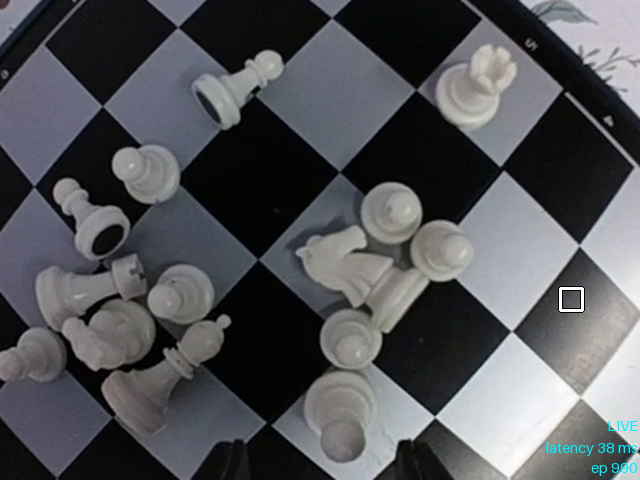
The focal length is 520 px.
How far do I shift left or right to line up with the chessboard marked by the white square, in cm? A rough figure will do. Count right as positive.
7

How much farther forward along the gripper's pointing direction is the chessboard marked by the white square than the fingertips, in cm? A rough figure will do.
5

